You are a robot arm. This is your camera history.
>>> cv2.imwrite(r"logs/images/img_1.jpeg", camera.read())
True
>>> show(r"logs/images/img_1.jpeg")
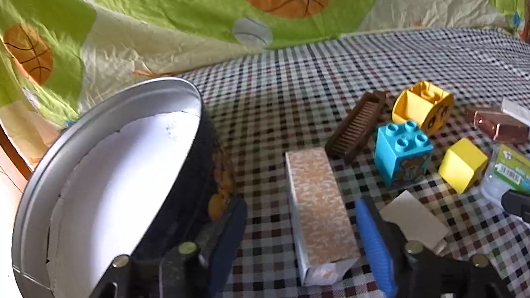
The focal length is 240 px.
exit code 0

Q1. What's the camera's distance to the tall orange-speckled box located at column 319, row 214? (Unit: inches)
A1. about 4.6 inches

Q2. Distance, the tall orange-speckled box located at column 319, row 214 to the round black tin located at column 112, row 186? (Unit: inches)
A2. about 9.0 inches

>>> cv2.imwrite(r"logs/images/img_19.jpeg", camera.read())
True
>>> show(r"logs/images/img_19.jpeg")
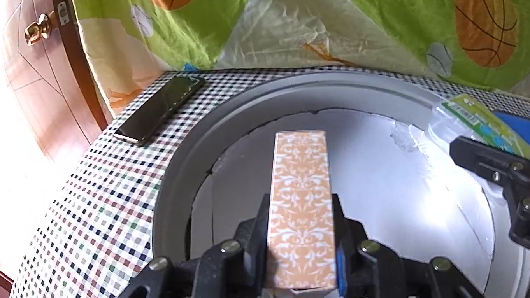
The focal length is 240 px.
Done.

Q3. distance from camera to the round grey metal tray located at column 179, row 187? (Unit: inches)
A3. about 6.0 inches

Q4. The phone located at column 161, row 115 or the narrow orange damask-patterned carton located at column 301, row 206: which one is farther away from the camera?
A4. the phone

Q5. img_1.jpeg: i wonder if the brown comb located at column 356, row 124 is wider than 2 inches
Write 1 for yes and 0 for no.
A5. 0

